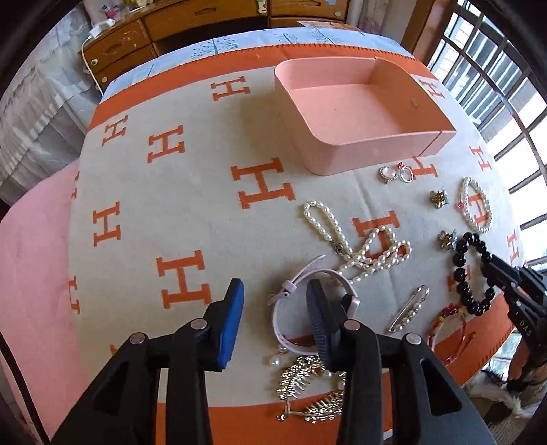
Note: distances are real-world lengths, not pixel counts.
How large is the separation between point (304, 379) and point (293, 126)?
216 millimetres

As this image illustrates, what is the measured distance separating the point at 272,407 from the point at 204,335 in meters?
0.129

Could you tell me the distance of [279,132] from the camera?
194 mm

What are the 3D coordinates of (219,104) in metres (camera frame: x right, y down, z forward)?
(-0.062, -0.149, 0.208)

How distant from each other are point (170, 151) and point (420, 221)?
0.265 meters

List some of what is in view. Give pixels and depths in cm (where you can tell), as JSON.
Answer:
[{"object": "watch", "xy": [307, 308]}, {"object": "H-patterned blanket", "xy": [171, 205], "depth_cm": 17.8}, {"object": "pink box", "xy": [358, 113], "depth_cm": 20.0}]

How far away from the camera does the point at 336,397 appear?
131mm

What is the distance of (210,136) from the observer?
19.6 cm

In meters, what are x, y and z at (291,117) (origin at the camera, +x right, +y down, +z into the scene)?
(0.018, -0.102, 0.168)

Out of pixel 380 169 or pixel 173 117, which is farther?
pixel 173 117

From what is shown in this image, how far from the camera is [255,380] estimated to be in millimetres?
139

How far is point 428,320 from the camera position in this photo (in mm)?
144

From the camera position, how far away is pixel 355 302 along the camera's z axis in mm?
147

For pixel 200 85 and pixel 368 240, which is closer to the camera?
pixel 368 240

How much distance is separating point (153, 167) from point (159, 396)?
0.764 feet

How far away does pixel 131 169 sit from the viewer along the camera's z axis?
191mm

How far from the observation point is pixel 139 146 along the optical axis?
0.198 meters

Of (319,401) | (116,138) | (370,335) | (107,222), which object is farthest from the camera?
(116,138)
